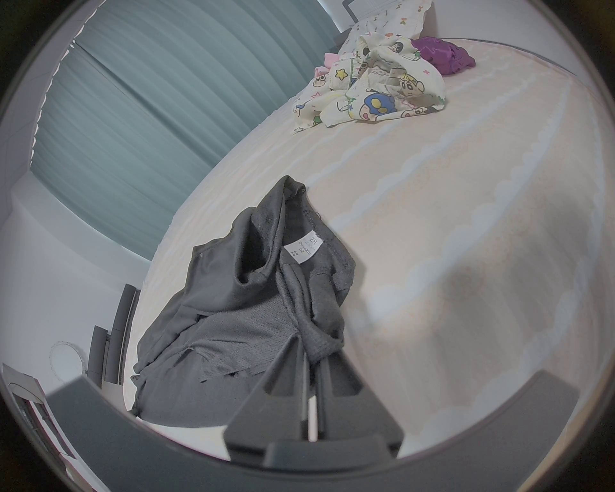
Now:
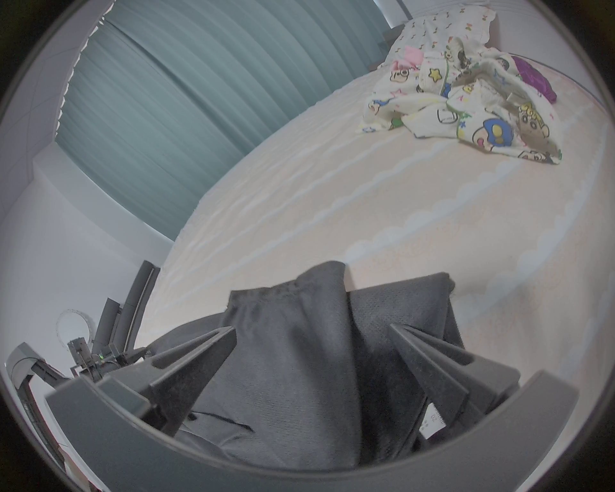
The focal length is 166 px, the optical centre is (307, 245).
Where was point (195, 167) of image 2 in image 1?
[166, 185]
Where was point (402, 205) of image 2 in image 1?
[303, 175]
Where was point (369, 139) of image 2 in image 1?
[298, 136]
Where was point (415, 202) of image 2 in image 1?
[312, 171]
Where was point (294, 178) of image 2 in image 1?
[244, 178]
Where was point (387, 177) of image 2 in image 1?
[300, 160]
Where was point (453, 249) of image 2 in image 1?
[329, 191]
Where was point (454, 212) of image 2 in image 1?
[335, 168]
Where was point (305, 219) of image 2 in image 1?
[247, 203]
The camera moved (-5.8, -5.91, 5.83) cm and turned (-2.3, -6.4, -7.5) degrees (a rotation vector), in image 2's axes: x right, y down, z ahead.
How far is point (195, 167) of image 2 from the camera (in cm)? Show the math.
In image 1: (166, 185)
Lens distortion: too large to triangulate
Depth ≈ 136.0 cm
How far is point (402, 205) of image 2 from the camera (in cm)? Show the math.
In image 1: (303, 175)
Lens distortion: too large to triangulate
Depth ≈ 14.0 cm
